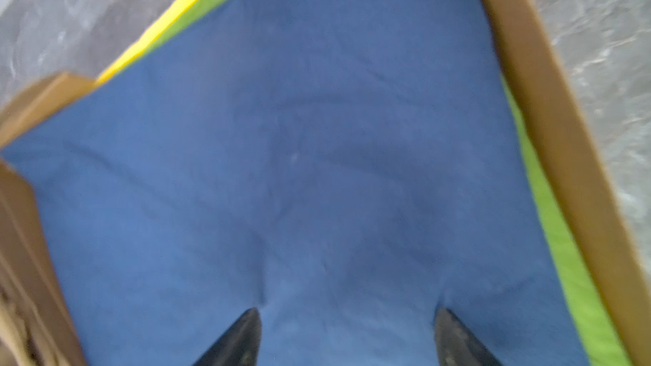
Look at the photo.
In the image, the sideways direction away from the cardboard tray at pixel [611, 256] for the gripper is left.
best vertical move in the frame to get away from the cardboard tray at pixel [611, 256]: down
